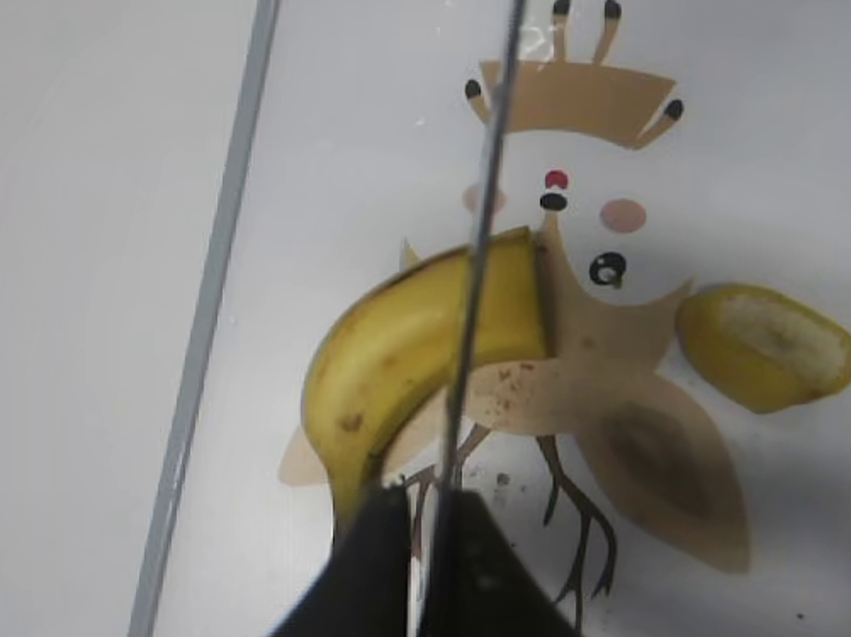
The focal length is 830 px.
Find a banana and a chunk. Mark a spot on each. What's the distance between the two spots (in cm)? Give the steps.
Banana: pixel (403, 349), depth ≈ 23.4 cm
Chunk: pixel (768, 345), depth ≈ 22.5 cm
Gap in the image plane ≈ 9.8 cm
Depth gap = 23.4 - 22.5 = 0.9 cm
Total distance = √(gap in the image plane² + depth gap²) = √(9.8² + 0.9²) = 9.8 cm
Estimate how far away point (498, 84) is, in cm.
26.8
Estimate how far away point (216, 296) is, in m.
0.276
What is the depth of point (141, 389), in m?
0.279
